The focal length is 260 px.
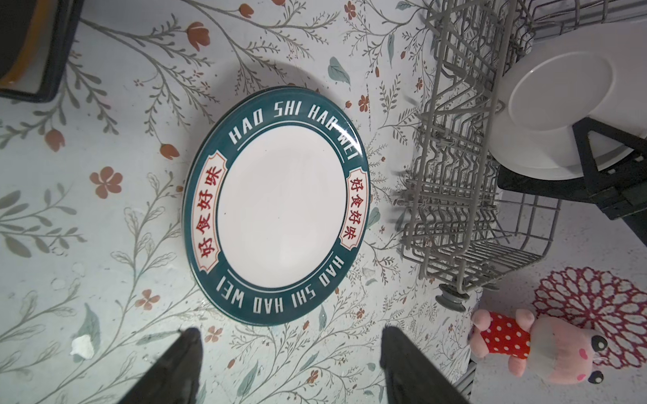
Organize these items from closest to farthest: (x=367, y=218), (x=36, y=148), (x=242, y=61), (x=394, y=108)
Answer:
(x=36, y=148) → (x=242, y=61) → (x=367, y=218) → (x=394, y=108)

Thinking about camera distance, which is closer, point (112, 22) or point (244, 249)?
point (112, 22)

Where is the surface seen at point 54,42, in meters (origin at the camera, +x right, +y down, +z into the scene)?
(-0.110, -0.062, 0.095)

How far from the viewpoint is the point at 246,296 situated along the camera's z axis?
0.195 metres

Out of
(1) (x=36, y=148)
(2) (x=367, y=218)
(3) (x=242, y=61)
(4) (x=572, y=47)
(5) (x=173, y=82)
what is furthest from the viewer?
(4) (x=572, y=47)

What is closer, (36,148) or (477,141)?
(36,148)

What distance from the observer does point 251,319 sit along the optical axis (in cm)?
19.4

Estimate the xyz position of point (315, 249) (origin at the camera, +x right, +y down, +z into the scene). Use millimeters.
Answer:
(-9, 40, 241)

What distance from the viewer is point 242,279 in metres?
0.195

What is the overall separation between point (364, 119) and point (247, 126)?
13.8 centimetres

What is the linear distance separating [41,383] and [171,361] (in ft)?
0.491

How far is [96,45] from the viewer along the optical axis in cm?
12.7

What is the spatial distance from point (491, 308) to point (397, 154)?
54.3cm

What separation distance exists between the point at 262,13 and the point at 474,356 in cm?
79.0

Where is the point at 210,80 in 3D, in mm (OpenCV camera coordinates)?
(-76, -77, 167)

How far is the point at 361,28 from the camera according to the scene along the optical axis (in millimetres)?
245

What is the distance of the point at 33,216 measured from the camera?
12.3 cm

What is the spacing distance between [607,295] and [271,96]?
2.314ft

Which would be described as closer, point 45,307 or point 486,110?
point 45,307

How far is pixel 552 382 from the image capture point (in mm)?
549

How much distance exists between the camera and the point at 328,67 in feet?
0.750

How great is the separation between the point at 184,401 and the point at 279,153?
0.158 m

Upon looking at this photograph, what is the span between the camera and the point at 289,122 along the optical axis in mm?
195
